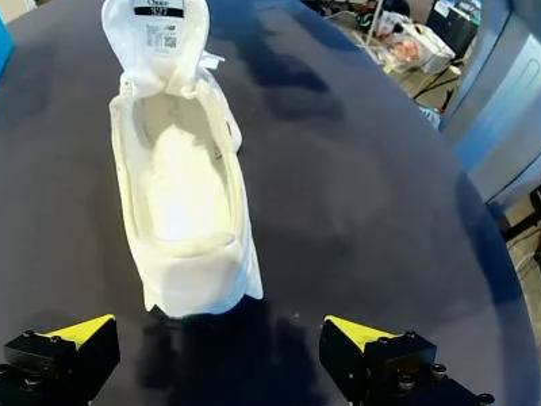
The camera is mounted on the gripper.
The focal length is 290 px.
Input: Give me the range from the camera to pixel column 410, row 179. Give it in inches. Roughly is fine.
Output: Approximately 12 inches.
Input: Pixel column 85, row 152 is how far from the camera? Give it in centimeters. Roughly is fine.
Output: Somewhere near 27 centimeters.
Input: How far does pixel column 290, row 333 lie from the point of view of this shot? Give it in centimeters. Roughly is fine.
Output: That's 21 centimeters.
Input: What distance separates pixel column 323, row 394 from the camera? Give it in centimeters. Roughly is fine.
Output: 19 centimeters from the camera.
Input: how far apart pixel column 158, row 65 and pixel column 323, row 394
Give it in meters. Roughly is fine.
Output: Around 0.28 meters.
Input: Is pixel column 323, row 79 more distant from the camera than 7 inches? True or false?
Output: True
